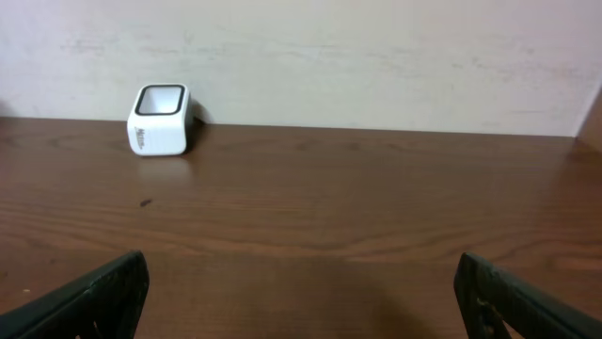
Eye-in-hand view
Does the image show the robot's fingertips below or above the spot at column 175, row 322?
In the image, the robot's fingertips are above the spot at column 175, row 322.
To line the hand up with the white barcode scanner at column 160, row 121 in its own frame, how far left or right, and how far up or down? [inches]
It's 8.5in left and 2.3in down.
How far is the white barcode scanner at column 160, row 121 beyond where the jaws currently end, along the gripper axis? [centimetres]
The white barcode scanner at column 160, row 121 is 38.6cm ahead.
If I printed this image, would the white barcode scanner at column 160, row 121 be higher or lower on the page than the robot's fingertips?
The white barcode scanner at column 160, row 121 is higher in the image.
